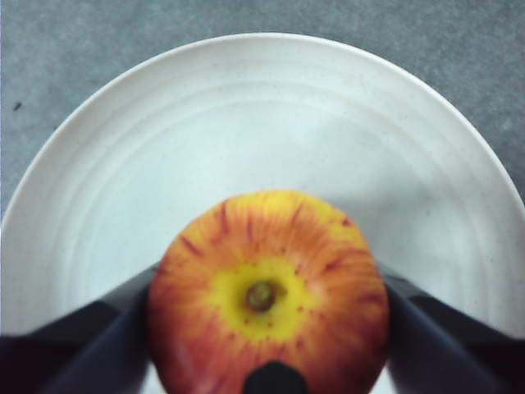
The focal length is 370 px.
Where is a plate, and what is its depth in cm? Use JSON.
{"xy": [219, 118], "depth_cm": 16.6}
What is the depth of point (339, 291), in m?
0.09
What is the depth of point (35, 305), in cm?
14.9
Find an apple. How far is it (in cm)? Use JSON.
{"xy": [271, 278], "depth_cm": 9.2}
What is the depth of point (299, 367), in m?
0.08
